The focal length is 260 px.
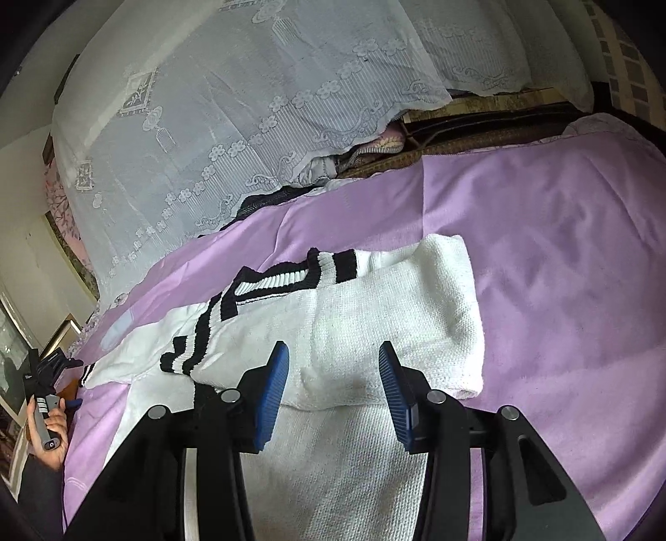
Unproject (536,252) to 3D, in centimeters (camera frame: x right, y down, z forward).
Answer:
(16.5, -2.3, 16.4)

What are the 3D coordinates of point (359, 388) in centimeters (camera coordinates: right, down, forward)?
(1.3, 6.4, 14.0)

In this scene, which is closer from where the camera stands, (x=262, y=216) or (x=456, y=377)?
(x=456, y=377)

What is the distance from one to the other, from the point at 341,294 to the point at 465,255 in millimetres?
108

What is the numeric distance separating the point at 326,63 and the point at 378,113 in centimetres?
15.5

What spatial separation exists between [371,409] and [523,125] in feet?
1.939

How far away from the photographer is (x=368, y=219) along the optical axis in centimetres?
31.6

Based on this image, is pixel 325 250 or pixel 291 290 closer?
pixel 291 290

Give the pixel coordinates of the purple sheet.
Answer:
[561, 271]

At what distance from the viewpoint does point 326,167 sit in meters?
0.541

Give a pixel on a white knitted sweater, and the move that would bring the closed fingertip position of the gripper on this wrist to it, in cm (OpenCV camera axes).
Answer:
(374, 300), offset (2.8, -2.1, 6.5)

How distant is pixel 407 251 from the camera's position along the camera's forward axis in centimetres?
24.0

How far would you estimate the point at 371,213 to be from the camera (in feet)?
1.049

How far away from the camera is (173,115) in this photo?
48.0 centimetres

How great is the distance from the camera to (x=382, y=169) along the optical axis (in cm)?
48.1

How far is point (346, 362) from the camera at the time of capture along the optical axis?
0.159 m

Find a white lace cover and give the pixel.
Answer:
(229, 104)

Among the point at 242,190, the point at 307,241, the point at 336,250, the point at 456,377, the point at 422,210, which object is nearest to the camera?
the point at 456,377

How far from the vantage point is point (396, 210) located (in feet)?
0.966

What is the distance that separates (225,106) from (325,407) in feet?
2.150
